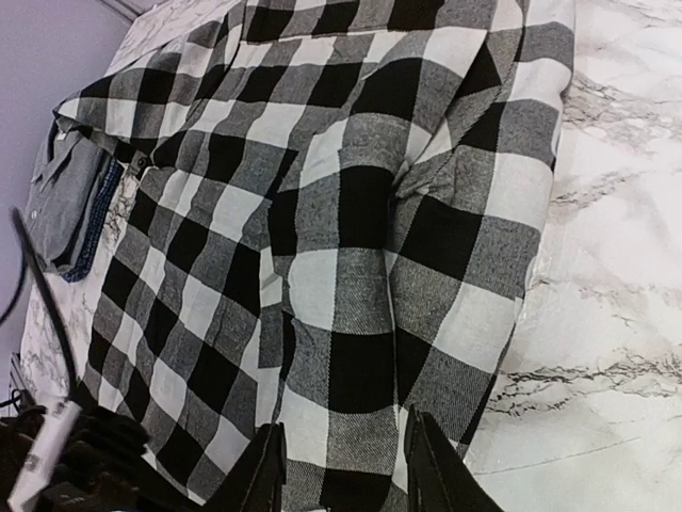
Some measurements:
What's the z-distance of pixel (619, 369) from the camera (m)? -> roughly 0.140 m
Roughly how far is pixel (359, 412) from pixel (582, 435) in the actual scene (m)? -> roughly 0.118 m
I'd like the distance from the camera to pixel (362, 429). Use m. -> roughly 0.170 m
Guess how far pixel (443, 424) is from the lens. Use m. -> roughly 0.160 m
